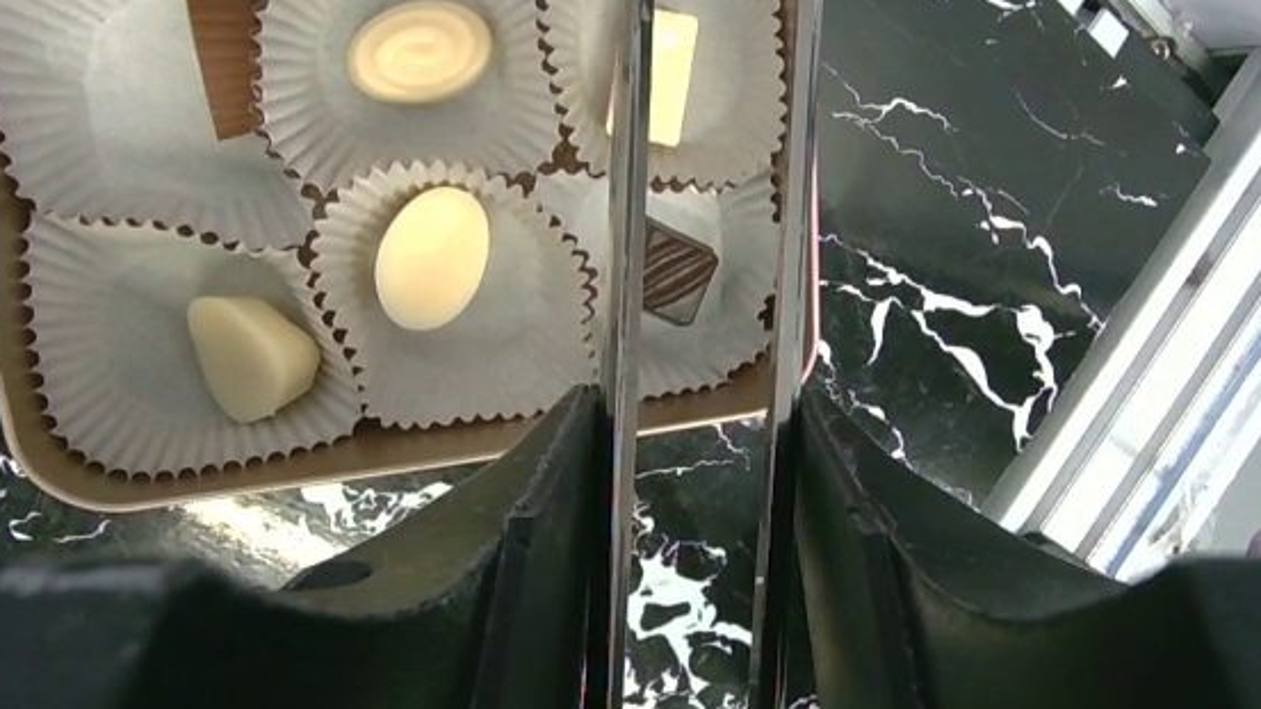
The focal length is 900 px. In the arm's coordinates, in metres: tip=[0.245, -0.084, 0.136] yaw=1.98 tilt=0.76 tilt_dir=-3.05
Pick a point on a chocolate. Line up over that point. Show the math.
Chocolate: pixel (680, 267)
Spot straight below the gripper: (598, 310)
Gap right in the picture: about 0.026 m
Gap up in the picture: about 0.009 m
Picture right, in the arm's axes = (cos(yaw), sin(yaw)) = (cos(1.98), sin(1.98)) = (-0.398, 0.917)
Picture up, in the arm's axes = (-sin(yaw), cos(yaw)) = (-0.917, -0.398)
Move = gap right * picture right + gap up * picture up = 0.026 * (-0.398, 0.917) + 0.009 * (-0.917, -0.398) = (-0.019, 0.020) m
New position = tip + move = (0.245, -0.084) + (-0.019, 0.020) = (0.226, -0.064) m
Length of the move = sqrt((-0.019)^2 + 0.020^2) = 0.028 m
Lined up to begin with (within 0.02 m)? 0.028 >= 0.02, so no
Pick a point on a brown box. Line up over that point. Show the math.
Brown box: pixel (375, 450)
Spot straight below the gripper: (598, 310)
Gap right in the picture: about -0.059 m
Gap up in the picture: about -0.031 m
Picture right, in the arm's axes = (cos(yaw), sin(yaw)) = (cos(1.98), sin(1.98)) = (-0.398, 0.917)
Picture up, in the arm's axes = (-sin(yaw), cos(yaw)) = (-0.917, -0.398)
Move = gap right * picture right + gap up * picture up = -0.059 * (-0.398, 0.917) + (-0.031) * (-0.917, -0.398) = (0.052, -0.042) m
New position = tip + move = (0.245, -0.084) + (0.052, -0.042) = (0.297, -0.126) m
Length of the move = sqrt(0.052^2 + (-0.042)^2) = 0.067 m
Lined up to begin with (within 0.02 m)? 0.067 >= 0.02, so no
